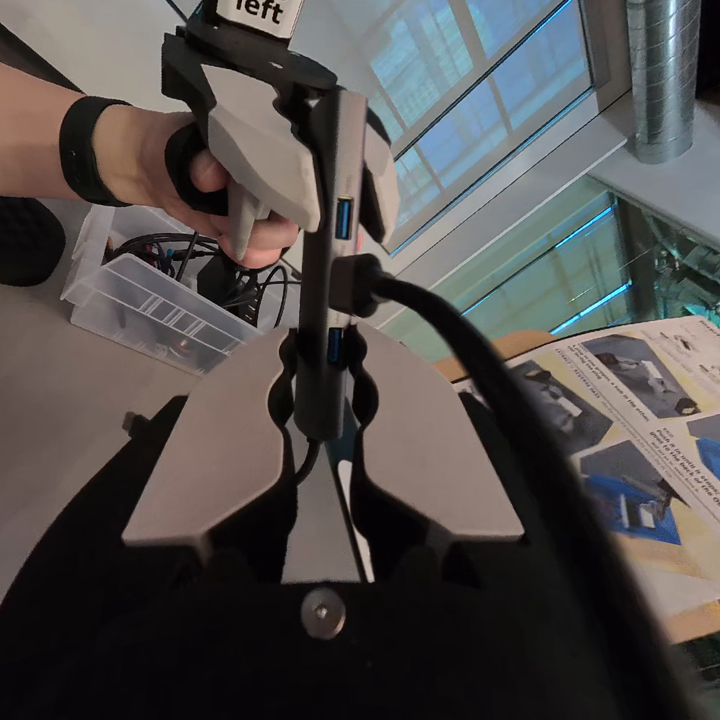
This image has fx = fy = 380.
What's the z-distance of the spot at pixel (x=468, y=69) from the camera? 273.9 cm.
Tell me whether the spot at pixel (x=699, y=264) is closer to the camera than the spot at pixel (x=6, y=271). No.
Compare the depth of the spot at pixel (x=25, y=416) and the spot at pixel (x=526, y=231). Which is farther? The spot at pixel (x=526, y=231).
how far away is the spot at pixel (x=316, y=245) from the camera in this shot 11.9 cm.
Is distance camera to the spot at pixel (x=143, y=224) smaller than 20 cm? No.
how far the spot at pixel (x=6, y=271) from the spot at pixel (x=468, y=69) 334.0 cm.
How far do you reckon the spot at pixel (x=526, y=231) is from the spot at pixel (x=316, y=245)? 390.1 cm.
